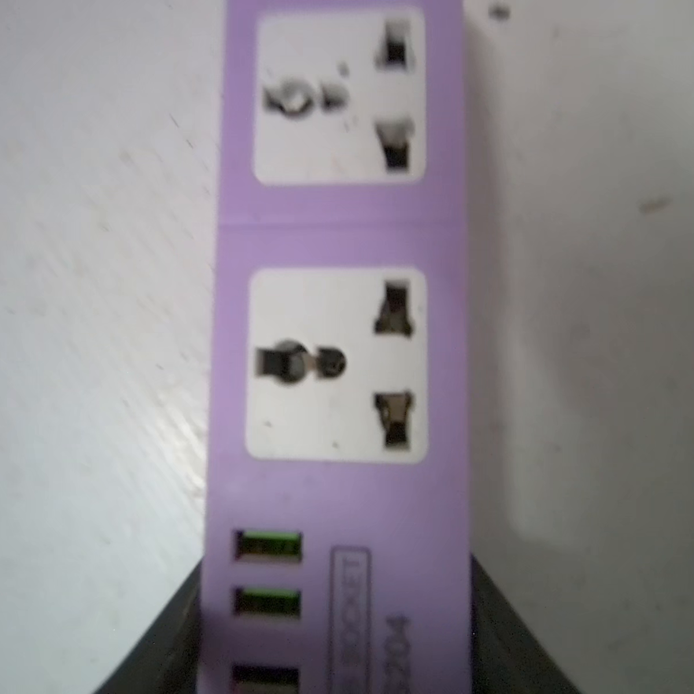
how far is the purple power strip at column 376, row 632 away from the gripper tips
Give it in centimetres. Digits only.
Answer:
3.6
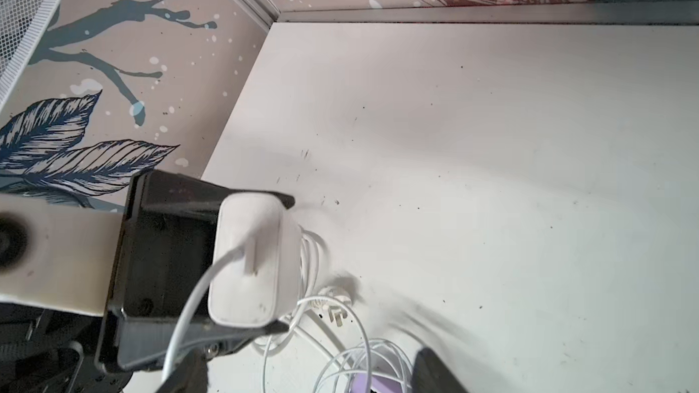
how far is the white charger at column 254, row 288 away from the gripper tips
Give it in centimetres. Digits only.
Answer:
3.7
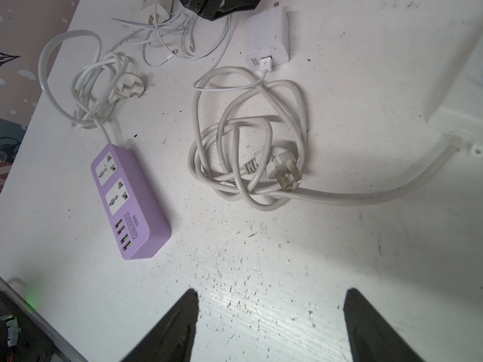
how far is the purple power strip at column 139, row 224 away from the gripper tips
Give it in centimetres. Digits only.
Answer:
21.4
